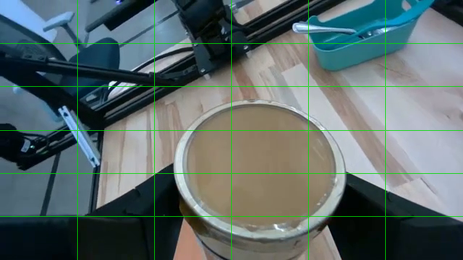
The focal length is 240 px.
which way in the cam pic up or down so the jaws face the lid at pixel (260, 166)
up
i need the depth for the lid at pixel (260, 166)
0.08 m
